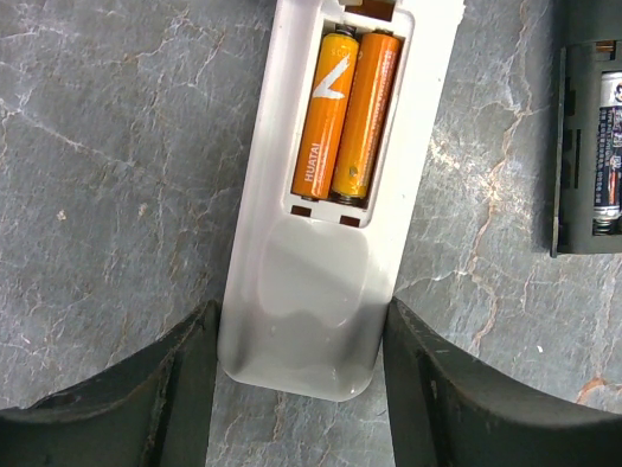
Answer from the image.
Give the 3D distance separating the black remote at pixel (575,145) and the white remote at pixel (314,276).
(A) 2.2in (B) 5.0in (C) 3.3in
(C) 3.3in
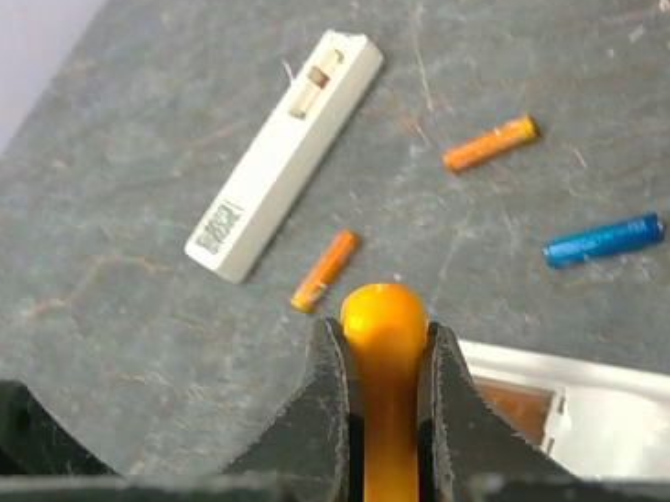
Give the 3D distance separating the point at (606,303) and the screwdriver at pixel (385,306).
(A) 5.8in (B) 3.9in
(A) 5.8in
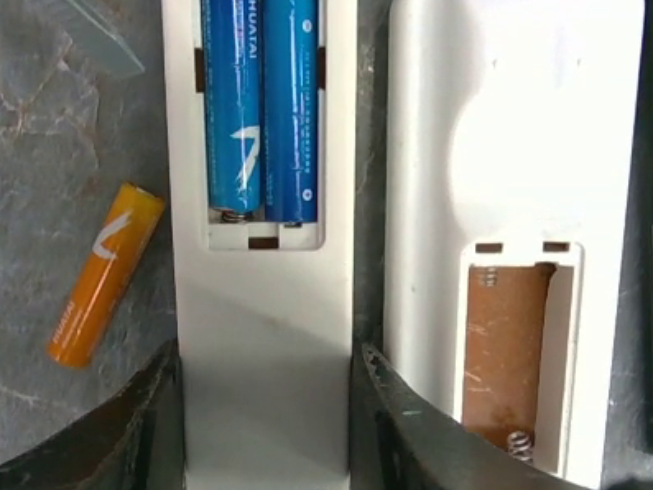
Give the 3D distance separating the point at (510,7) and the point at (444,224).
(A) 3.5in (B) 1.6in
(B) 1.6in
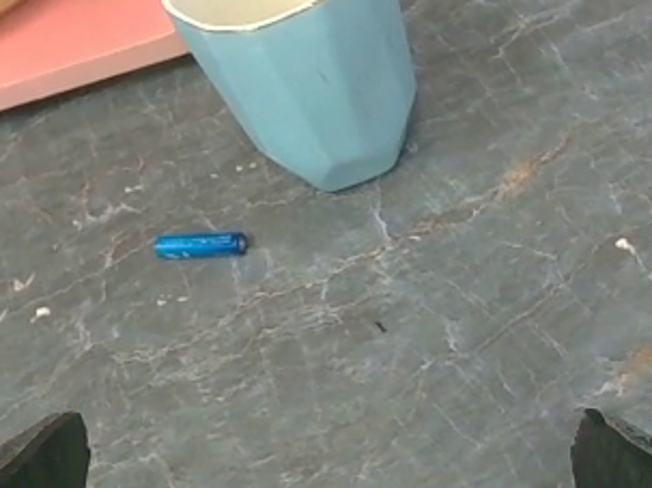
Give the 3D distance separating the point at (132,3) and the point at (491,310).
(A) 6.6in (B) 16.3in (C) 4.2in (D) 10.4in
(D) 10.4in
